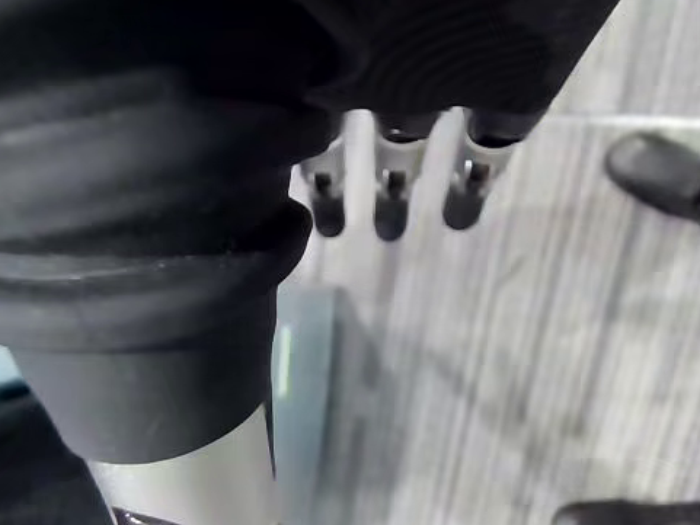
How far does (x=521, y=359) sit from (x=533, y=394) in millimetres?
48

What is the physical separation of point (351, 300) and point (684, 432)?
0.47 m

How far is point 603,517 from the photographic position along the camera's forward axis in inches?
20.97

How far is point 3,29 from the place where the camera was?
38mm

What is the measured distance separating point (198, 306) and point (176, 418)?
19 millimetres

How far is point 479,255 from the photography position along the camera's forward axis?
598 mm

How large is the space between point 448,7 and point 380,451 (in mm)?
720

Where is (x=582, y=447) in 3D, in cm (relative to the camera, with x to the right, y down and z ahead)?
(30.1, 24.0, 54.8)

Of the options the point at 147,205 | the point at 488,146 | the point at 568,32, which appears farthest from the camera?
the point at 488,146

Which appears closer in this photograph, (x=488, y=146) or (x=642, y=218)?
(x=488, y=146)

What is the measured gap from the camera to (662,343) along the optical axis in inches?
19.61

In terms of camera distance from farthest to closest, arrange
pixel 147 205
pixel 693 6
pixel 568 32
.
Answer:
pixel 693 6
pixel 568 32
pixel 147 205

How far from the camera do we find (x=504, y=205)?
576 millimetres

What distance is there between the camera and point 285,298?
0.56 meters

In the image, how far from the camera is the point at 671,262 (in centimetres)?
48.9

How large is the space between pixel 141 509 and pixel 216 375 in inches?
0.97

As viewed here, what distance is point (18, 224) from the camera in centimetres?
4.9

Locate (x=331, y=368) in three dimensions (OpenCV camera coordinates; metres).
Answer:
(-0.028, 0.161, 0.664)

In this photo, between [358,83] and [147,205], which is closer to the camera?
[147,205]

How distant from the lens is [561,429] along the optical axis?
55.9 centimetres

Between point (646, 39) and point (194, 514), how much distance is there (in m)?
0.63

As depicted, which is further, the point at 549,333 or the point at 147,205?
the point at 549,333

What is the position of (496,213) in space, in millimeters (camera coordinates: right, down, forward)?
(198, -66, 582)
